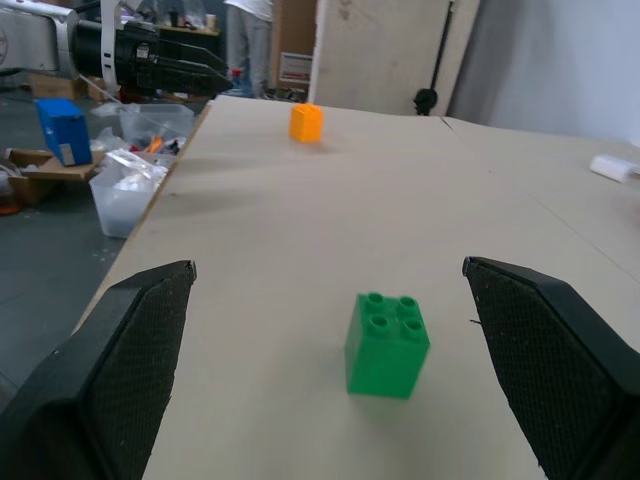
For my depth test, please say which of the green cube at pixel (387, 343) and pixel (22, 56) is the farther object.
Pixel (22, 56), by depth.

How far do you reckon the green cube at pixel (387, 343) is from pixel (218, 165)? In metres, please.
I'd say 0.30 metres.

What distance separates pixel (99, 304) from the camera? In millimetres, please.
Approximately 72 millimetres.

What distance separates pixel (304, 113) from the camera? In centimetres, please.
Roughly 49 centimetres.

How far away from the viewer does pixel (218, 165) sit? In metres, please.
Estimated at 0.41 metres.

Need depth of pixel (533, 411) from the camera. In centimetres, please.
Depth: 7 centimetres.

